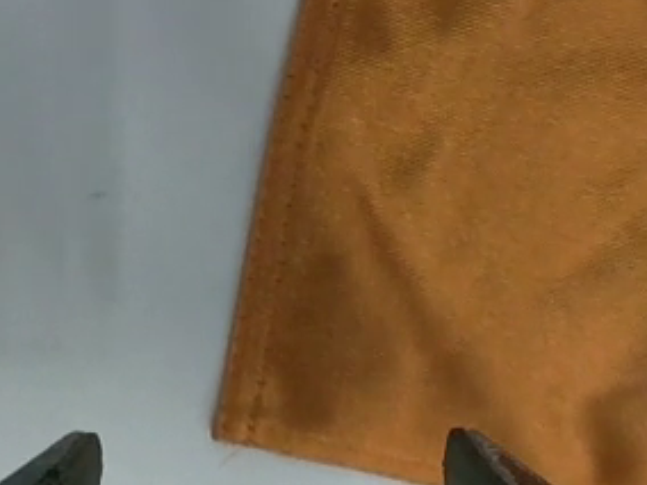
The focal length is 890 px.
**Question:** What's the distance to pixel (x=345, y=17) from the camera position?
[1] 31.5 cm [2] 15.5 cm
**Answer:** 2

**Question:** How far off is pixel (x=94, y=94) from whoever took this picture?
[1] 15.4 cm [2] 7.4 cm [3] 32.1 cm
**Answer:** 1

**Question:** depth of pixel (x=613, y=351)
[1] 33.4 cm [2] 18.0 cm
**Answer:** 2

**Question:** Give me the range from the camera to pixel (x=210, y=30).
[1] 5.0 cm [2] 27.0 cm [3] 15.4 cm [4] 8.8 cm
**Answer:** 3

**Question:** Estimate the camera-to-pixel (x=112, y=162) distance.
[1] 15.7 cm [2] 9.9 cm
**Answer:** 1

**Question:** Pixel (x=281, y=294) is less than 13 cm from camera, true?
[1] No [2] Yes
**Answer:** 1

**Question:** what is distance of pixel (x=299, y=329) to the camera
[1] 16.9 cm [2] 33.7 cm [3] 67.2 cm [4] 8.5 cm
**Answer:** 1

